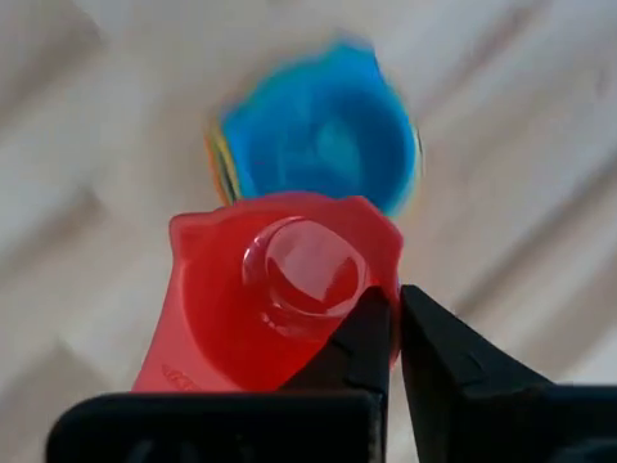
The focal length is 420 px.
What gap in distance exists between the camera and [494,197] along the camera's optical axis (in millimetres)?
226

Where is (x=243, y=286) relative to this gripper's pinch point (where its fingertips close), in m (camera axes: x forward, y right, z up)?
(0.012, -0.041, 0.004)

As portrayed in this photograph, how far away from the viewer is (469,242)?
8.95 inches

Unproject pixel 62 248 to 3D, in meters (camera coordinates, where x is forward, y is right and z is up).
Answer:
(0.218, -0.121, -0.009)

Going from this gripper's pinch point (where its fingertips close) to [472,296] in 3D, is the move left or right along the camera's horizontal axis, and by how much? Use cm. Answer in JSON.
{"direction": "right", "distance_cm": 7.2}

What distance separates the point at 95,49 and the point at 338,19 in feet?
0.392

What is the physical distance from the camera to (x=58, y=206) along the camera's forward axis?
216 millimetres

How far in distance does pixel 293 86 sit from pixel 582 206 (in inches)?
7.40

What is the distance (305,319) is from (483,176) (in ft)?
0.510

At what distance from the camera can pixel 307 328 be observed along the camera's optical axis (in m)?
0.118

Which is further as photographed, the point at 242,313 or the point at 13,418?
the point at 13,418

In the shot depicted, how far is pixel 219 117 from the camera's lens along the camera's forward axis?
21.6 centimetres

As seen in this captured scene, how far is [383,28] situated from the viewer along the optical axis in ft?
0.707

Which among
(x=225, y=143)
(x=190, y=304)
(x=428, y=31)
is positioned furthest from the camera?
(x=428, y=31)

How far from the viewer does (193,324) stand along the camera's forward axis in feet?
0.377

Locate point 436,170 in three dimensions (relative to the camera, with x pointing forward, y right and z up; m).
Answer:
(0.223, 0.071, 0.034)

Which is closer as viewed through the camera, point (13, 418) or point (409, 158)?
point (409, 158)

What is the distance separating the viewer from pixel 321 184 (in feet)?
0.523

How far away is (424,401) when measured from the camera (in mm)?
74

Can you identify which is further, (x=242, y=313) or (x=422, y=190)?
(x=422, y=190)

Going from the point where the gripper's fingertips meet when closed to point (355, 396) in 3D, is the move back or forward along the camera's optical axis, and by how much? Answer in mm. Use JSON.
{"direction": "back", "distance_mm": 73}

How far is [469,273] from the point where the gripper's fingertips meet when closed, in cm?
14.1

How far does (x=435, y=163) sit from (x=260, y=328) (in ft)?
0.484

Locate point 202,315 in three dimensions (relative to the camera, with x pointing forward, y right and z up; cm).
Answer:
(11.5, -2.8, -2.3)

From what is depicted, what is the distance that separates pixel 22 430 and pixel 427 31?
11.58 inches

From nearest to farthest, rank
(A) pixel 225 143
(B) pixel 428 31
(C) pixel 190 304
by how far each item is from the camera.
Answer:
(C) pixel 190 304 < (A) pixel 225 143 < (B) pixel 428 31

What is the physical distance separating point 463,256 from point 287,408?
21.4 centimetres
